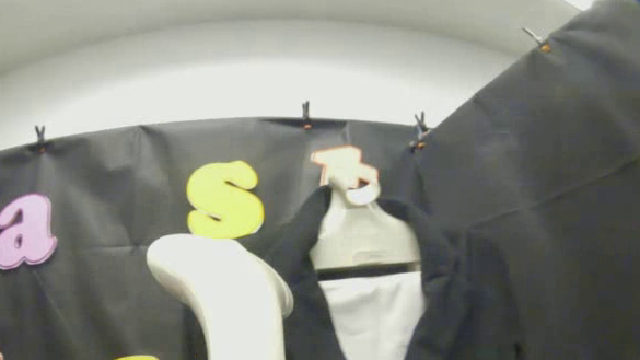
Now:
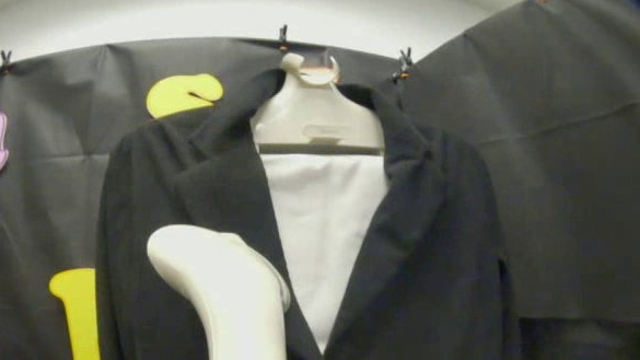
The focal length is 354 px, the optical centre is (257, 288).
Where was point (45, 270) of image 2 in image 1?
[102, 356]
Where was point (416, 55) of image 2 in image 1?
[430, 120]
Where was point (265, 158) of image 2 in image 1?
[324, 285]
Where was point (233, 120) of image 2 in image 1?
[301, 252]
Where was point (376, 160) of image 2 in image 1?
[414, 277]
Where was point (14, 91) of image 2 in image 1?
[53, 172]
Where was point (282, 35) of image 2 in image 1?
[305, 112]
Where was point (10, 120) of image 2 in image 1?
[53, 205]
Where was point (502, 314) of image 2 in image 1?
out of view
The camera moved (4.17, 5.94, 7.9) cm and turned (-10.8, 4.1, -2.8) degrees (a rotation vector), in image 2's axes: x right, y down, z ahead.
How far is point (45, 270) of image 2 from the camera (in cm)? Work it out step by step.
Same point in image 1: (102, 356)
Lens distortion: too large to triangulate
Depth ≈ 67.1 cm
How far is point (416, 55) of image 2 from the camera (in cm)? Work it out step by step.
Same point in image 1: (430, 120)
Lens distortion: too large to triangulate
Depth ≈ 84.9 cm
